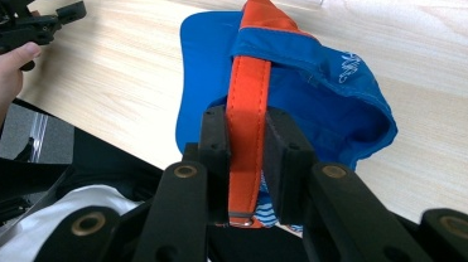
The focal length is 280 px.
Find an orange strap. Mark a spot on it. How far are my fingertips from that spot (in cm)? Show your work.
Where the fingertips would meet: at (240, 126), depth ≈ 11.2 cm
Orange strap: at (250, 76), depth ≈ 12.0 cm
Forward = object depth − fingertip depth = 12.0 − 11.2 = 0.8 cm
Right of the fingertips ≈ 0.5 cm
Down from the fingertips ≈ -2.2 cm
Straight-line distance = √(forward² + right² + down²) = √(0.8² + 0.5² + (-2.2)²) = 2.4 cm
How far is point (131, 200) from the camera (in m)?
0.42
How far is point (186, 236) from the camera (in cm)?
5.1
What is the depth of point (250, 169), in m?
0.11
